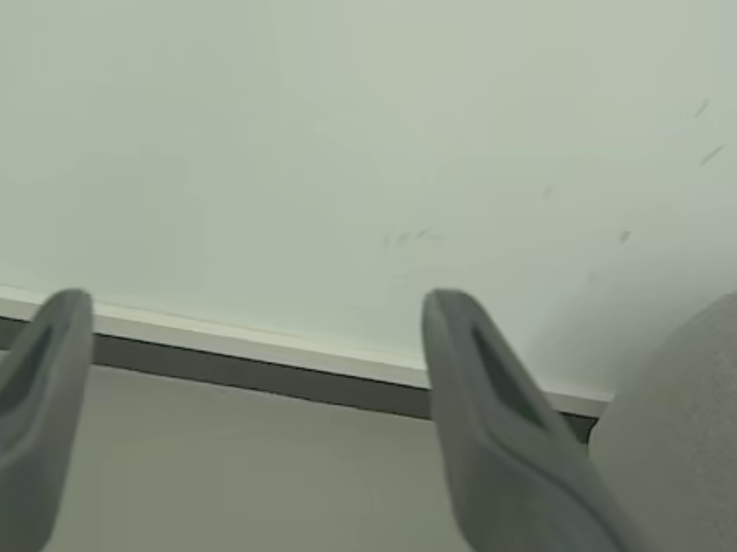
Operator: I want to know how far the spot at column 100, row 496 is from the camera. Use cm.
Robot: around 63.7 cm
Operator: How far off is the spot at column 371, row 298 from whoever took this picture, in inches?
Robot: around 29.3 in
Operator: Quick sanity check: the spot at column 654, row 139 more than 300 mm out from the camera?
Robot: yep
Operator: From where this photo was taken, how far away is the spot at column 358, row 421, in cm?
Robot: around 81.1 cm
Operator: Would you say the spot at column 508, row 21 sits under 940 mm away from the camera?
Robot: yep
